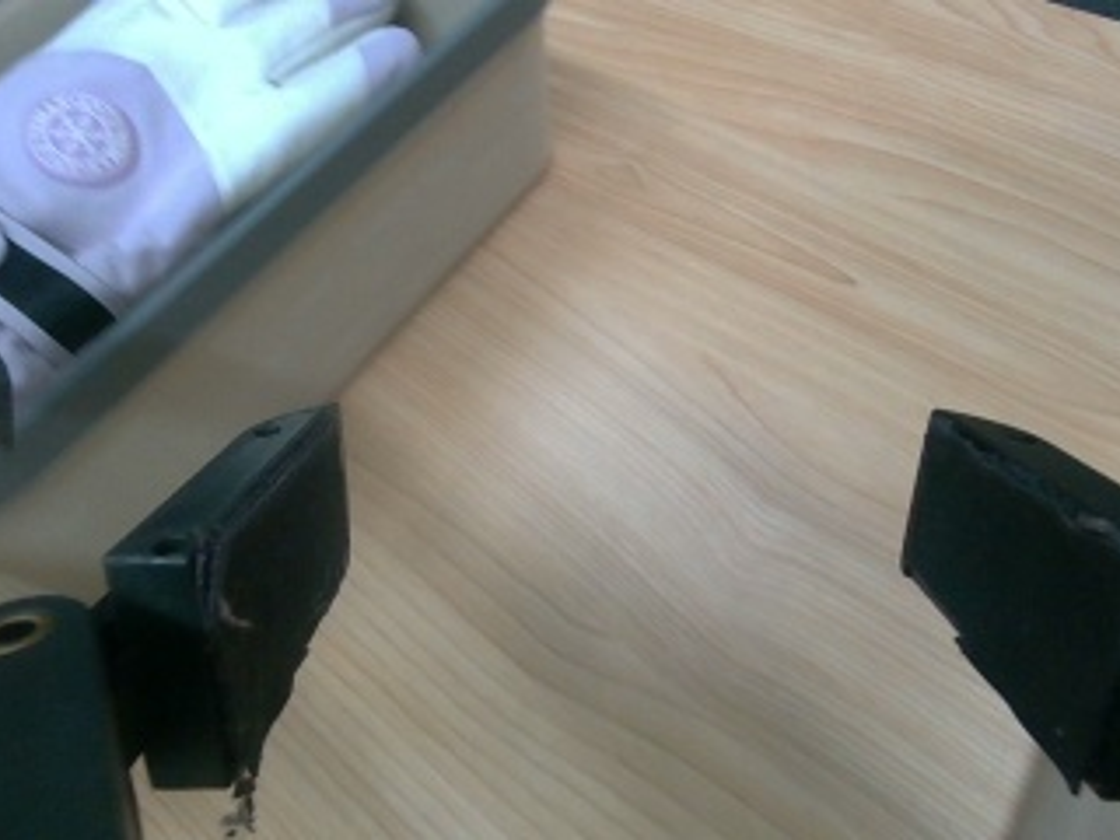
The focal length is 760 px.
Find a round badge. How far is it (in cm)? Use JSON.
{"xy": [82, 134], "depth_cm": 23.4}
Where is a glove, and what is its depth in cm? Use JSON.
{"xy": [138, 127], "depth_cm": 24.0}
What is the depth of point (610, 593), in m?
0.22
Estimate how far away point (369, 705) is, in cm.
21.3
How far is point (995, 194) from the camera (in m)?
0.28
